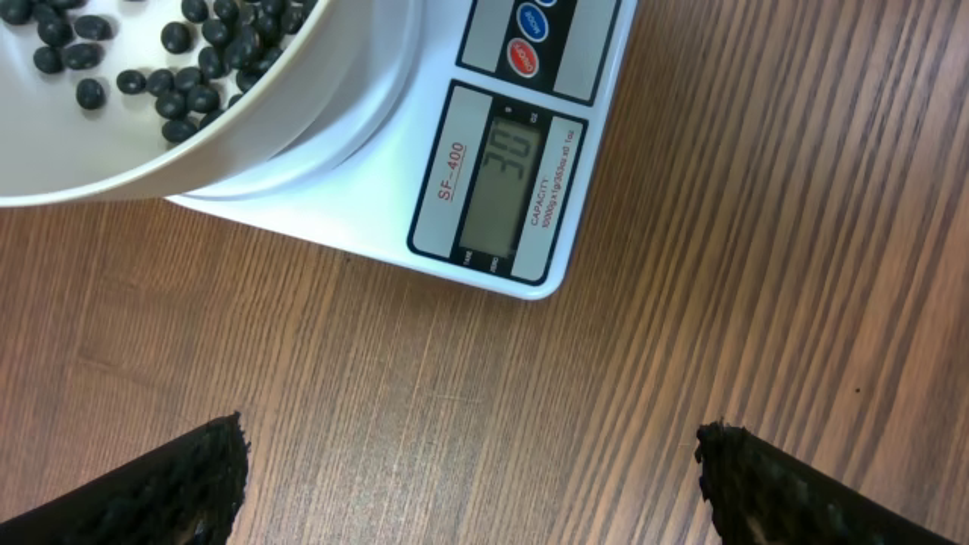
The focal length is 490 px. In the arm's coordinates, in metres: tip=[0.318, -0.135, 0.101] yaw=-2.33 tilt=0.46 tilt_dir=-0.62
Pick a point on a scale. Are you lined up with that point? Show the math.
Scale: pixel (432, 179)
Where the gripper would land: (501, 354)
Offset right in the picture ≈ -0.026 m
Offset up in the picture ≈ 0.069 m
Picture right, in the arm's axes = (cos(yaw), sin(yaw)) = (cos(-2.33), sin(-2.33)) = (-0.688, -0.725)
Picture up, in the arm's axes = (-sin(yaw), cos(yaw)) = (0.725, -0.688)
Move = offset right × picture right + offset up × picture up = -0.026 × (-0.688, -0.725) + 0.069 × (0.725, -0.688) = (0.068, -0.029) m
New position = tip + move = (0.318, -0.135) + (0.068, -0.029) = (0.386, -0.164) m
Length of the move = √(0.068² + (-0.029)²) = 0.074 m
Lined up (within 0.02 m)? 0.074 ≥ 0.02, so no
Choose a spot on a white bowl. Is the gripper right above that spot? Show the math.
White bowl: pixel (79, 153)
Where the gripper would land: (501, 354)
Offset right in the picture ≈ -0.140 m
Offset up in the picture ≈ 0.073 m
Picture right, in the arm's axes = (cos(yaw), sin(yaw)) = (cos(-2.33), sin(-2.33)) = (-0.688, -0.725)
Picture up, in the arm's axes = (-sin(yaw), cos(yaw)) = (0.725, -0.688)
Move = offset right × picture right + offset up × picture up = -0.140 × (-0.688, -0.725) + 0.073 × (0.725, -0.688) = (0.149, 0.051) m
New position = tip + move = (0.318, -0.135) + (0.149, 0.051) = (0.467, -0.084) m
Length of the move = √(0.149² + 0.051²) = 0.157 m
Lined up (within 0.02 m)? 0.157 ≥ 0.02, so no
